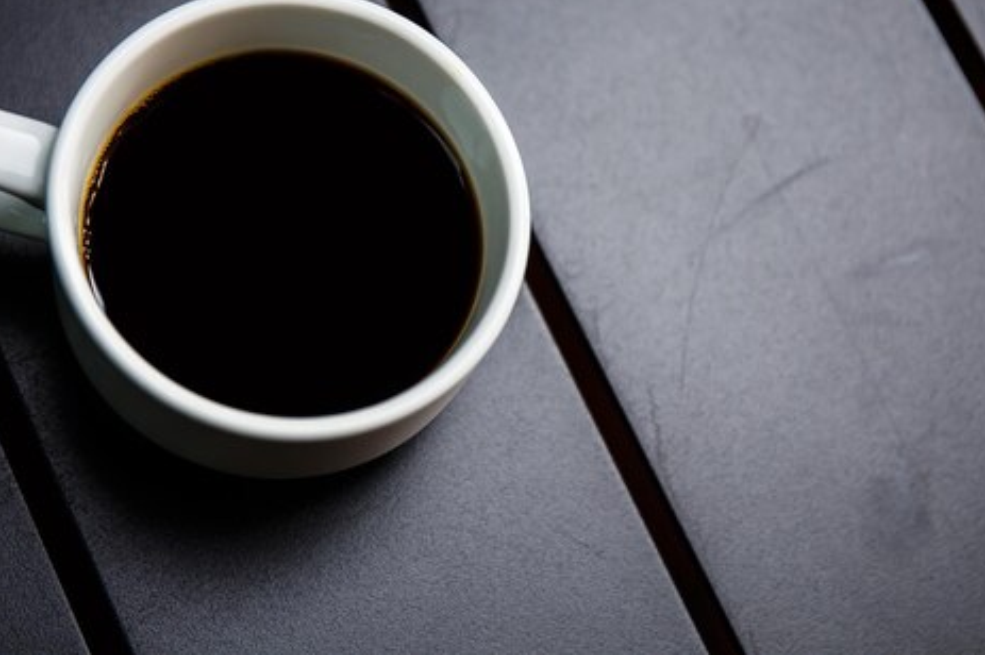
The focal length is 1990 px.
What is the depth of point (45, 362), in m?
0.392
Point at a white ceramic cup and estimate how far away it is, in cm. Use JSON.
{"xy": [67, 158], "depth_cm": 34.7}
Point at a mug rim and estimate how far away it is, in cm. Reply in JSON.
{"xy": [239, 415], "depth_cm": 34.1}
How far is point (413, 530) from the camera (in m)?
0.397
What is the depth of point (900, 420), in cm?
41.3
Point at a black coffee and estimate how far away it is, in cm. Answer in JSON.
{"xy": [284, 234], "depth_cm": 38.2}
